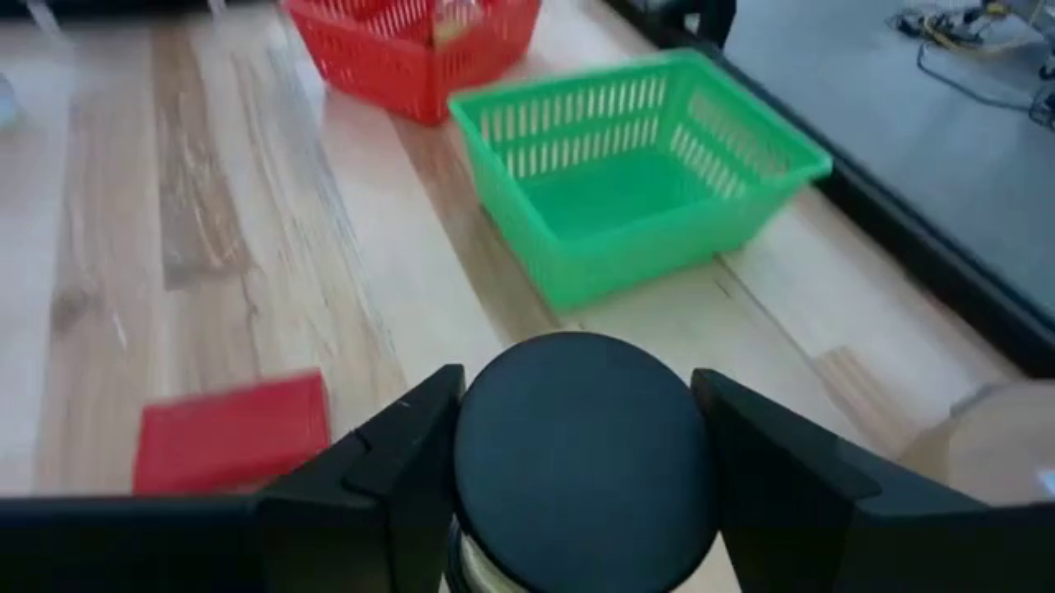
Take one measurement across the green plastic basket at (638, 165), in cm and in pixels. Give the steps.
Physical span ≈ 11.4 cm
Opposite edges: (616, 69), (686, 265)
Apparent span = √((686 - 616)² + (265 - 69)²) = 208 px
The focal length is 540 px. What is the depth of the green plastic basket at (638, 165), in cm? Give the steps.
Depth = focal length × physical span / apparent span = 540 × 11.4 / 208 = 29.6 cm
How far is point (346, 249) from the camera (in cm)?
26.8
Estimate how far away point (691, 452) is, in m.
0.09
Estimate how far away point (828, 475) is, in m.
0.06
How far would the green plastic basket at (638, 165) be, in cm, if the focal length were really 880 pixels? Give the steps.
Depth = focal length × physical span / apparent span = 880 × 11.4 / 208 = 48.2 cm
